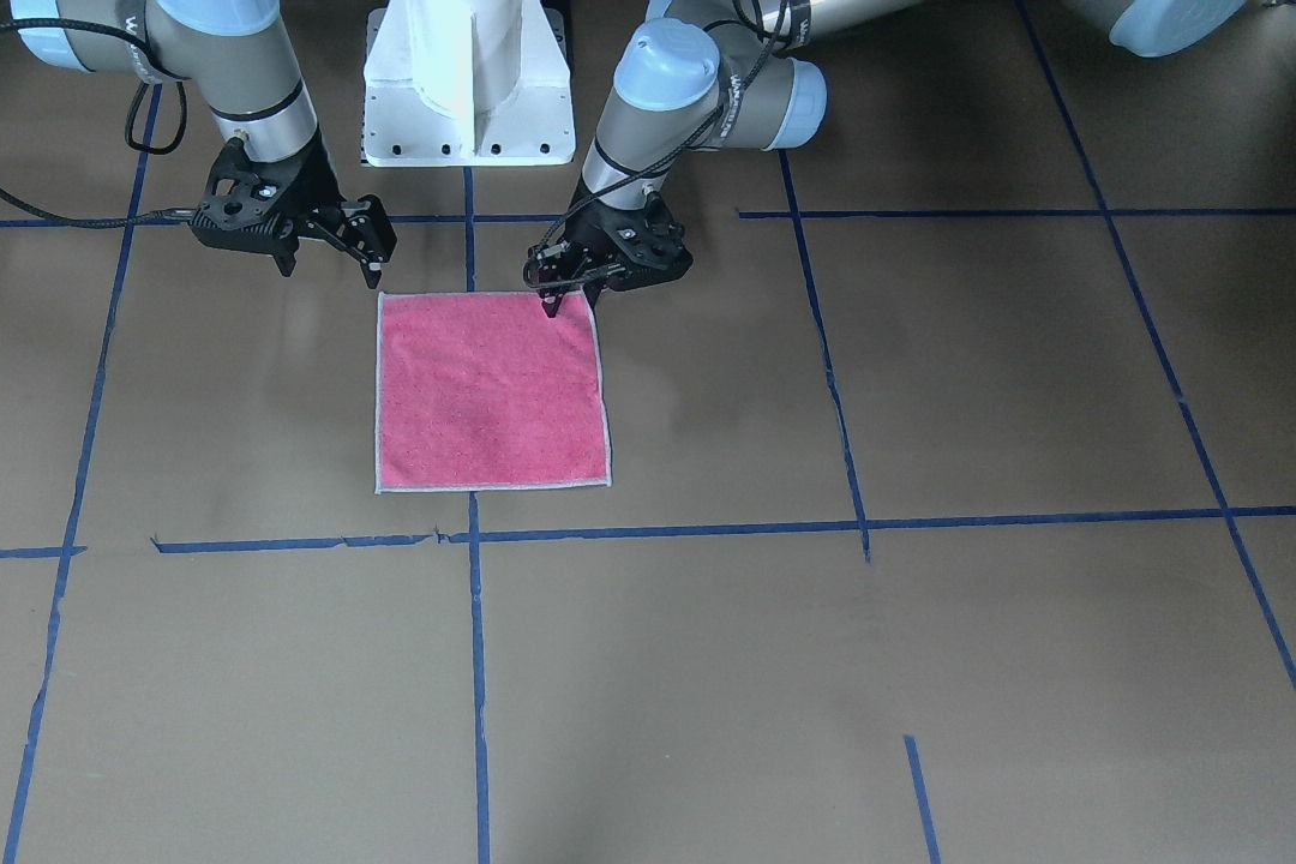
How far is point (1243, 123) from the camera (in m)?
1.125
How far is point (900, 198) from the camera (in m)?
1.036
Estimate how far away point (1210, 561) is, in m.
0.857
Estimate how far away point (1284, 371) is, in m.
0.964
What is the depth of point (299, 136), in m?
0.651
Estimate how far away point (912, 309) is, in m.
0.971
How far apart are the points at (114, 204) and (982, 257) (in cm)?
104.3
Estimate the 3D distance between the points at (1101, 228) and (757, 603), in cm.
68.2
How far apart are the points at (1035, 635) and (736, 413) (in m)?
0.362
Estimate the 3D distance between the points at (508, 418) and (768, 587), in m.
0.318
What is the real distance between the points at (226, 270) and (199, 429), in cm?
20.3
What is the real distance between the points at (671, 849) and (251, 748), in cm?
38.4
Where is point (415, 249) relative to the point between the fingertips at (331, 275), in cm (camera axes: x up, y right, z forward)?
6.0, 6.3, 14.8
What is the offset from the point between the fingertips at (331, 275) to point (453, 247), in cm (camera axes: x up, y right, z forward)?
6.2, 10.6, 15.0
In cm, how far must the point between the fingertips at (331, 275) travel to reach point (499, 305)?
19.9
